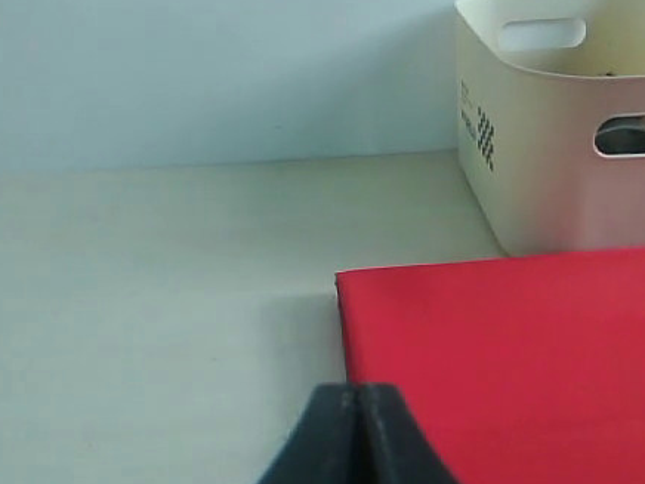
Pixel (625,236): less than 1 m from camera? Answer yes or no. yes
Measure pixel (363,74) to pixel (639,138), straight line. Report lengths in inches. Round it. about 10 in
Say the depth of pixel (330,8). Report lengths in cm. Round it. about 61 cm
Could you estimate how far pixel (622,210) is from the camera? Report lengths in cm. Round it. about 46 cm
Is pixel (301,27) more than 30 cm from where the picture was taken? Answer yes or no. yes
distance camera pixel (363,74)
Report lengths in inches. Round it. about 25 in
